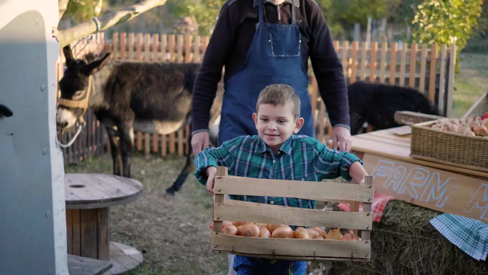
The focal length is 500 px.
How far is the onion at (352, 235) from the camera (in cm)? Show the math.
Edge pixels: (341, 238), (360, 239)
Physical size ≈ 8.0 cm
Size in the image = √((360 − 341)² + (239 − 238)²) = 19 px
Depth = focal length × physical size ÷ size in the image = 500 × 8.0 ÷ 19 = 210.5 cm
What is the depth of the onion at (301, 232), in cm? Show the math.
Edge pixels: (293, 234), (309, 234)
Physical size ≈ 7.0 cm
Size in the image = 309 − 293 = 16 px
Depth = focal length × physical size ÷ size in the image = 500 × 7.0 ÷ 16 = 218.8 cm
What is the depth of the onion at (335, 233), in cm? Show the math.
Edge pixels: (326, 235), (342, 235)
Physical size ≈ 7.4 cm
Size in the image = 342 − 326 = 16 px
Depth = focal length × physical size ÷ size in the image = 500 × 7.4 ÷ 16 = 231.2 cm
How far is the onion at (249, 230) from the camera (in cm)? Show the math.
Edge pixels: (241, 230), (259, 230)
Physical size ≈ 7.7 cm
Size in the image = 259 − 241 = 18 px
Depth = focal length × physical size ÷ size in the image = 500 × 7.7 ÷ 18 = 213.9 cm
